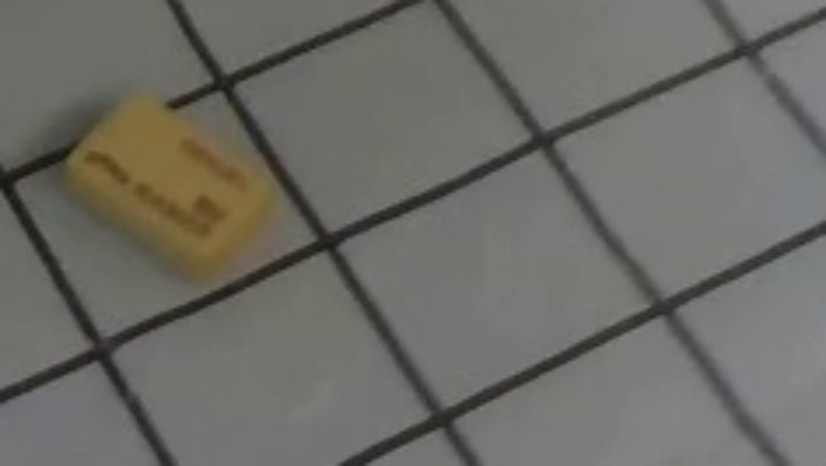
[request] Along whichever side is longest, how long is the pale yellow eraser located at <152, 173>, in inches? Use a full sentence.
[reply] The length of the pale yellow eraser located at <152, 173> is about 1.5 in.
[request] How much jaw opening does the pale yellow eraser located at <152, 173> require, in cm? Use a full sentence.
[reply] A grasp on the pale yellow eraser located at <152, 173> requires a jaw opening of about 2.6 cm.
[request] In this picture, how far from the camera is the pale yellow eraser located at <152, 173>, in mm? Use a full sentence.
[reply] The estimated depth of the pale yellow eraser located at <152, 173> from the camera is 418 mm.
